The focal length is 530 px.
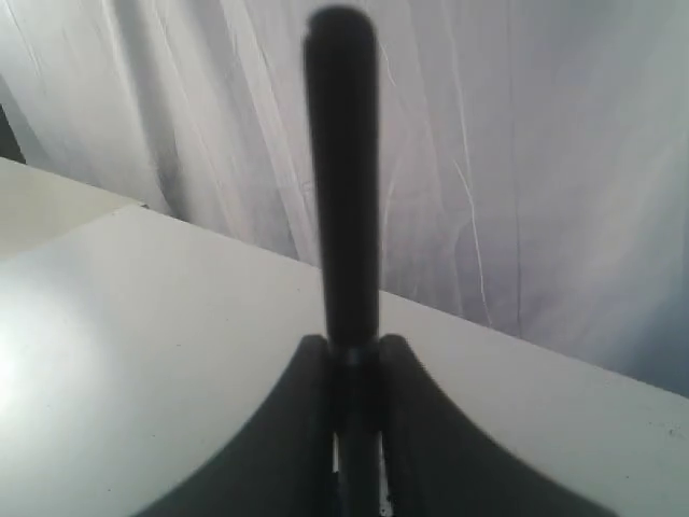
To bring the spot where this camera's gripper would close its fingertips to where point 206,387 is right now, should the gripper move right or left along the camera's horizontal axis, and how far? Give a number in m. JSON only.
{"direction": "left", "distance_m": 0.145}

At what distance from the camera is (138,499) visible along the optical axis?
1.469 feet

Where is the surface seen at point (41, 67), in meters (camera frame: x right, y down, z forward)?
(-0.871, -0.484, 1.545)

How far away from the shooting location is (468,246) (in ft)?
2.141

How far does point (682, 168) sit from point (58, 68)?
150.5 cm

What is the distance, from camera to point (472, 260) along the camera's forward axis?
25.88 inches

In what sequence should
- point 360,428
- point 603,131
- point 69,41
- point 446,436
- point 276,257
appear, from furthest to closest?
point 69,41
point 276,257
point 603,131
point 360,428
point 446,436

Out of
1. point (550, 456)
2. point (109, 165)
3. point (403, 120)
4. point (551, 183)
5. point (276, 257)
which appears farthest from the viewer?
point (109, 165)

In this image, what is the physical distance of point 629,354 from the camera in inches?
21.75

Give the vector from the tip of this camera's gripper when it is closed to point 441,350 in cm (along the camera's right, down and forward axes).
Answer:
(9.9, 8.4, 42.3)

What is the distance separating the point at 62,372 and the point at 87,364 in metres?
0.028

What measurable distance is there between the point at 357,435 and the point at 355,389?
12 millimetres

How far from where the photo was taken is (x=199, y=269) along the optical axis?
0.803 metres

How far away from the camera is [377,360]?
0.100m

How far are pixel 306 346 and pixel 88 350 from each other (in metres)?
0.642

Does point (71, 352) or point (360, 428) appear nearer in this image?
point (360, 428)

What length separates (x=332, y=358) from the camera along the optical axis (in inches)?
3.98

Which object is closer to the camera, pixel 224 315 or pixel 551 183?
pixel 551 183

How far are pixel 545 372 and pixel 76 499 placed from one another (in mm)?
428

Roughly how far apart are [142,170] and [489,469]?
4.519 ft

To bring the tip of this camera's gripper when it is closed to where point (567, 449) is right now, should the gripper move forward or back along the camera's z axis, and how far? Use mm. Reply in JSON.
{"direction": "forward", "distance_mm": 295}

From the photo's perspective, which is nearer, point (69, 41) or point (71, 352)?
point (71, 352)

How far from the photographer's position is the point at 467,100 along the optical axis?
56.9cm

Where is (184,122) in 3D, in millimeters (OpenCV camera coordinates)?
(-316, -225, 1061)

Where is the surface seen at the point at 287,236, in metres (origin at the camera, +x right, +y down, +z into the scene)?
(-0.100, 0.002, 0.959)

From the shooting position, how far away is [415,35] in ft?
1.914

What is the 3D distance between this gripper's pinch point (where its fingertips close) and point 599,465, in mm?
363
